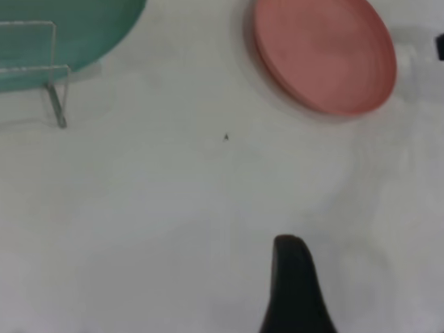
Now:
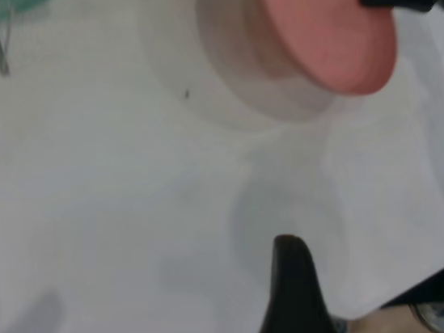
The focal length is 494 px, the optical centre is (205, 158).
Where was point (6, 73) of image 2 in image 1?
[64, 126]
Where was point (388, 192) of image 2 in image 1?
[437, 224]
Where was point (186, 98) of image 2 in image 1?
[225, 140]
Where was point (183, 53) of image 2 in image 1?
[222, 98]
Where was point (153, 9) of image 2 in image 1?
[193, 59]
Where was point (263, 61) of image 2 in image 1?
[299, 100]
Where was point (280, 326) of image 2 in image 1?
on the gripper
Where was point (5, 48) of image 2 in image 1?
[62, 103]
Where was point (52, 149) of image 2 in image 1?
[104, 192]
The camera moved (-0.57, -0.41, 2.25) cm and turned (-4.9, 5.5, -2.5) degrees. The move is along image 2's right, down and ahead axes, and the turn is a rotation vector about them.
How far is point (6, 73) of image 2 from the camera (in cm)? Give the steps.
Match in image 1: (64, 126)
Lens distortion: small
With the camera's turn undone = (64, 126) rotated by (4.9, -5.5, 2.5) degrees = (12, 74)
Parallax in x = 12 - 6 = 6 px, too small to triangulate
Estimated depth ≈ 38.5 cm
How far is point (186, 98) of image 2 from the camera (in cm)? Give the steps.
Match in image 1: (225, 140)
Lens distortion: small
With the camera's turn undone = (225, 140) rotated by (4.9, -5.5, 2.5) degrees = (179, 97)
Parallax in x = 179 - 186 = -7 px, too small to triangulate
Estimated depth ≈ 46.4 cm
